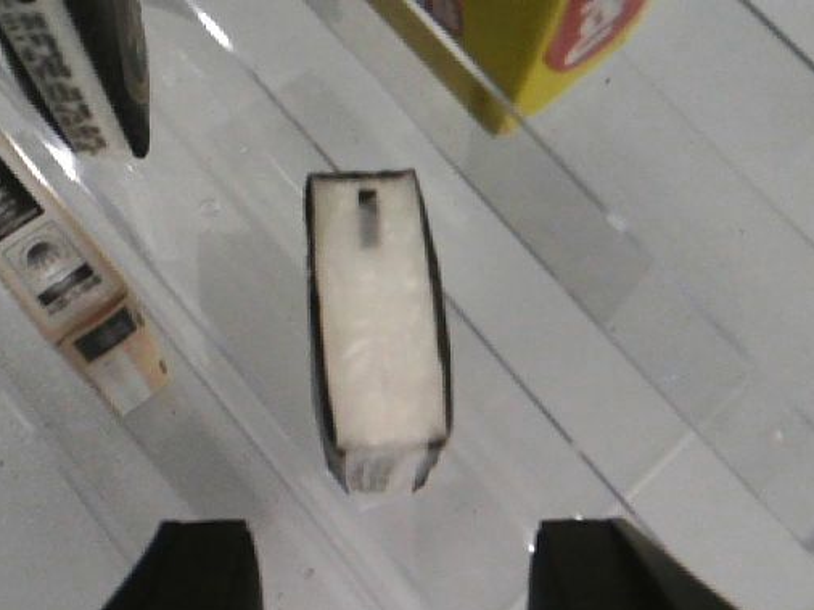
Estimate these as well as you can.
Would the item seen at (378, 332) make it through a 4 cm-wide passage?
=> yes
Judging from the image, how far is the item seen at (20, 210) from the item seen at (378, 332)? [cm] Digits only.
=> 11.9
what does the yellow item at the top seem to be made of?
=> it looks like it's made of printed cardboard.
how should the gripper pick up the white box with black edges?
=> grip its long sides gently
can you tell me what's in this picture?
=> a blurry close-up of a few small boxes separated by clear dividers, with two dark gripper fingertips at the bottom edge.
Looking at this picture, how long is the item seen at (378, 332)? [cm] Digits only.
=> 6.7
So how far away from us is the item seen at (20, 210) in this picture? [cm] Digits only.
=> 21.3
